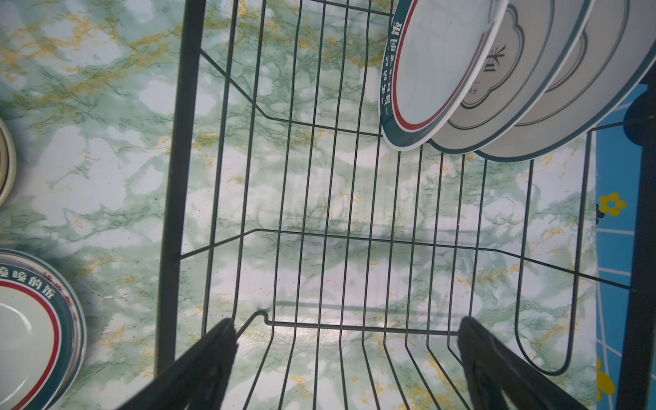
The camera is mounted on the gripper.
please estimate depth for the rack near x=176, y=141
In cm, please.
13.2 cm.
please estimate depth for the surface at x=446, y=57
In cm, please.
18.3 cm.
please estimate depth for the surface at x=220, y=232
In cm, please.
27.5 cm.
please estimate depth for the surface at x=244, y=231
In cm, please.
27.7 cm.
